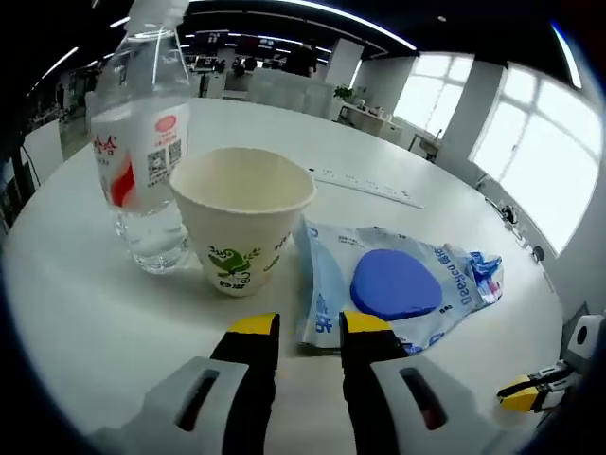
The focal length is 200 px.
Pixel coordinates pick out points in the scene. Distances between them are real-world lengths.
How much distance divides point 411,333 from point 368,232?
0.11m

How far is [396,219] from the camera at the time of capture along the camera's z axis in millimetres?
277

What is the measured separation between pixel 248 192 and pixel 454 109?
352.4 centimetres

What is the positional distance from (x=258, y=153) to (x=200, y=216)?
0.06 metres

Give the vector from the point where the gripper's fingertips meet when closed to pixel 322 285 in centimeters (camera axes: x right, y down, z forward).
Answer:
(1.2, -0.7, 1.4)

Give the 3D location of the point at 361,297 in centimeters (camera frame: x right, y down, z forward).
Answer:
(3.9, 5.4, 14.2)

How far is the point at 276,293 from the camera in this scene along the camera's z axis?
5.52 inches

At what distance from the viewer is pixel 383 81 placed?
3.90 metres

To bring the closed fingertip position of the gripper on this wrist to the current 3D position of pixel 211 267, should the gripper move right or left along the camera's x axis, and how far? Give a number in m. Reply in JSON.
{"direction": "left", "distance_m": 0.053}

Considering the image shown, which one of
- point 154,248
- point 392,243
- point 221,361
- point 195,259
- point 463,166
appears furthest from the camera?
point 463,166

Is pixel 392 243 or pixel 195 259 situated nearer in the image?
pixel 195 259

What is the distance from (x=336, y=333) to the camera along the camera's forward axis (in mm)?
115

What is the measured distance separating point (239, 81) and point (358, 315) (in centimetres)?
300.5

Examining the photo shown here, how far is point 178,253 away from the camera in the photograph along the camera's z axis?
0.12 meters

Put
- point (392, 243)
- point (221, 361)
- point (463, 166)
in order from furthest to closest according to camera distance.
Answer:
1. point (463, 166)
2. point (392, 243)
3. point (221, 361)

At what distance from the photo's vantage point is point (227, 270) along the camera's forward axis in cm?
10.1

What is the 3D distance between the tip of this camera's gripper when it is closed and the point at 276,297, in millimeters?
25

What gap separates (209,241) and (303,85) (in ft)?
3.44

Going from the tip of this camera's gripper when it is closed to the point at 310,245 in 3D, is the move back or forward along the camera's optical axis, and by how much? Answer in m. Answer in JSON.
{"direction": "forward", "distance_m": 0.031}

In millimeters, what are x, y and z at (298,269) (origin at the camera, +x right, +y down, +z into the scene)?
(-9, 37, 162)

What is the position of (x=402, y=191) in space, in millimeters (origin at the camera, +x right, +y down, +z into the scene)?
(195, -72, 381)

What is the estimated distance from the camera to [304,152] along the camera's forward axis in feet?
1.22

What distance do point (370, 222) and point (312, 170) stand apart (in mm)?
129

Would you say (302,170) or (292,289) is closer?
(302,170)

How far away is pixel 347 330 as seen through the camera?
8.6 cm

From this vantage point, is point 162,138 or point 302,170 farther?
point 302,170

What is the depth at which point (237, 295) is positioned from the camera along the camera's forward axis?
124 mm
